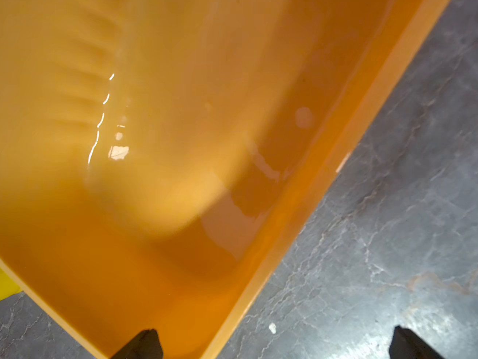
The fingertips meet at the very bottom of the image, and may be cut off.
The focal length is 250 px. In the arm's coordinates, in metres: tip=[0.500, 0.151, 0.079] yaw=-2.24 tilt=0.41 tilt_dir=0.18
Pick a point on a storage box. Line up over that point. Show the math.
Storage box: at (155, 142)
Spot straight below the gripper: (305, 270)
Offset right in the picture ≈ -0.104 m
Offset up in the picture ≈ 0.073 m
Picture right, in the arm's axes = (cos(yaw), sin(yaw)) = (cos(-2.24), sin(-2.24)) = (-0.620, -0.784)
Picture up, in the arm's axes = (-sin(yaw), cos(yaw)) = (0.784, -0.620)
Move = offset right · picture right + offset up · picture up = -0.104 · (-0.620, -0.784) + 0.073 · (0.784, -0.620) = (0.122, 0.036) m
Goal = tip + move = (0.500, 0.151) + (0.122, 0.036) = (0.622, 0.187) m
Distance to move = √(0.122² + 0.036²) = 0.127 m
Lined up already (within 0.02 m)? 0.127 ≥ 0.02, so no
